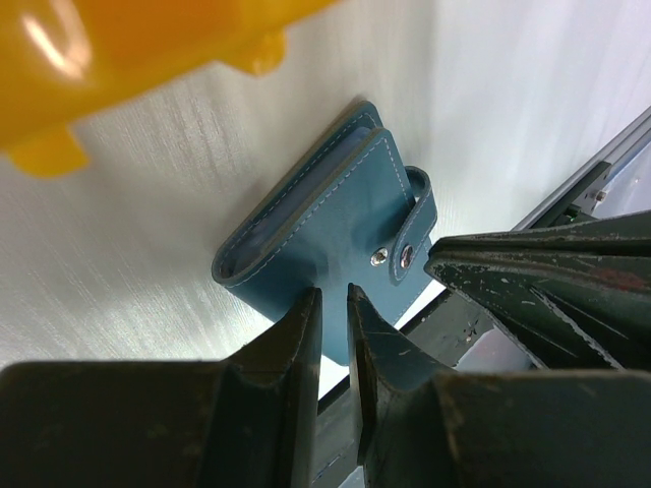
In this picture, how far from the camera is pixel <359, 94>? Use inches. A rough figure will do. Close to 5 in.
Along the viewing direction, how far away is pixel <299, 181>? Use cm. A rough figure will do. Roughly 13 cm from the viewpoint.
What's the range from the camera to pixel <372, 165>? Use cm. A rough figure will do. Looks like 13 cm.
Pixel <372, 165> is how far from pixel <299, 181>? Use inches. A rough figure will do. It comes to 1 in.
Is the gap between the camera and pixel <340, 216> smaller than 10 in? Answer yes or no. yes
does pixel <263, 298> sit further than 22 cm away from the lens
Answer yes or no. no
